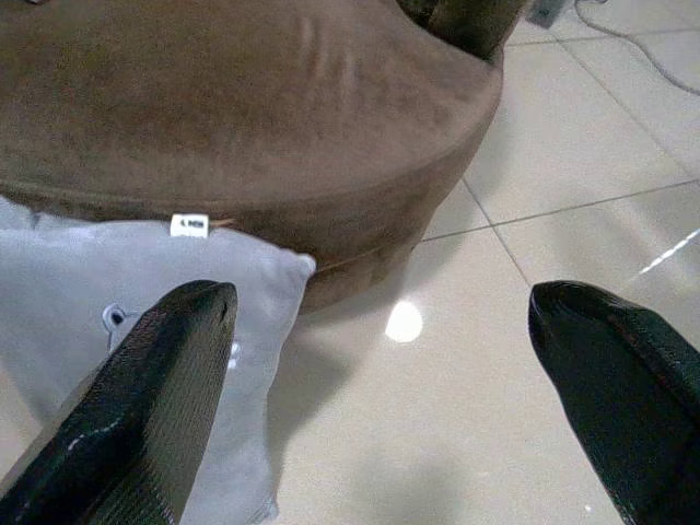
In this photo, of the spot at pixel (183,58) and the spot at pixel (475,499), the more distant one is the spot at pixel (475,499).
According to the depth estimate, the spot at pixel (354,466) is 583mm from the camera.
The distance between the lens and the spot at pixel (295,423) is 601mm.
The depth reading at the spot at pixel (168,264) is 320mm.
